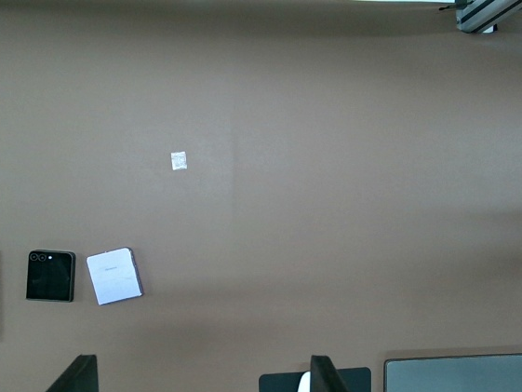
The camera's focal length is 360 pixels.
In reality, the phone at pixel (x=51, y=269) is 0.076 m wide.
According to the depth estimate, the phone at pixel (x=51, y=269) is 0.598 m from the camera.
